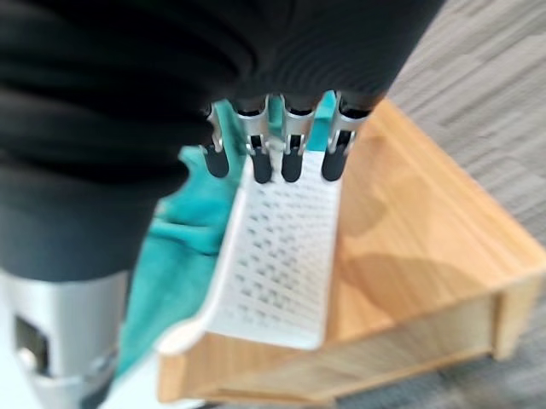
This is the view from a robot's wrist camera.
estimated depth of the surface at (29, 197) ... 5 centimetres.
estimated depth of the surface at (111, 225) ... 6 centimetres.
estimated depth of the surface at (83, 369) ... 7 centimetres.
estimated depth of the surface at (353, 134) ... 14 centimetres.
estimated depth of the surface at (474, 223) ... 19 centimetres.
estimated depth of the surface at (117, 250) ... 6 centimetres.
